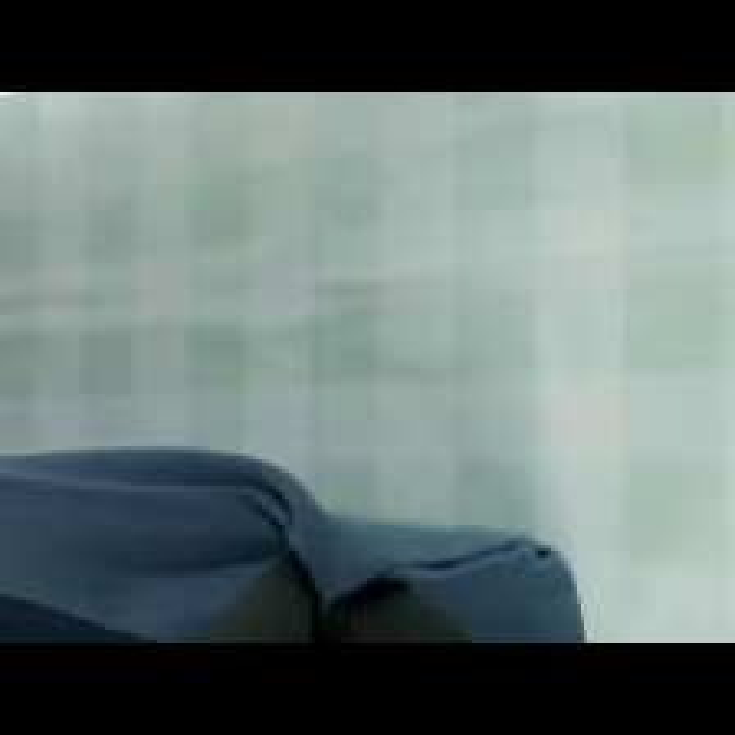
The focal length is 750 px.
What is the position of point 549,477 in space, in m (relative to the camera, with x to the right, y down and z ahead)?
(0.109, 0.033, 0.355)

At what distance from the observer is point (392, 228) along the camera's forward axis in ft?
1.285

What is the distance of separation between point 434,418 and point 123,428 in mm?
196

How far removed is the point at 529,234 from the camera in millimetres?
362

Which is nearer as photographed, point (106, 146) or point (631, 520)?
point (631, 520)

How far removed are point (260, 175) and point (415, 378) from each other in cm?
14.8

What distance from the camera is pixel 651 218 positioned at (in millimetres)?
338

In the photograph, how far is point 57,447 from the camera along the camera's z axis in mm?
482

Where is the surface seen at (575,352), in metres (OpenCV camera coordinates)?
(0.120, -0.026, 0.351)

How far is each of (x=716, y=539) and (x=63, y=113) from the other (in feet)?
1.449

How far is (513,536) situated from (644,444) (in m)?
0.073

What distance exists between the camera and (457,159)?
0.376m

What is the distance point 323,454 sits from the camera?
0.405 metres

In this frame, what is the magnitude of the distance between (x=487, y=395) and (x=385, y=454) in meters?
0.061

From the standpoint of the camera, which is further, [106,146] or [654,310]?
[106,146]

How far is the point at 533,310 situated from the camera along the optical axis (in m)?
0.360

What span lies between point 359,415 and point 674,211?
0.175 meters

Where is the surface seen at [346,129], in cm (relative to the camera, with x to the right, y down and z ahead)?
(1.4, -14.9, 40.2)

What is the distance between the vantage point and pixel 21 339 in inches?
19.38

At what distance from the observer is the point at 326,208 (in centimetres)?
40.8
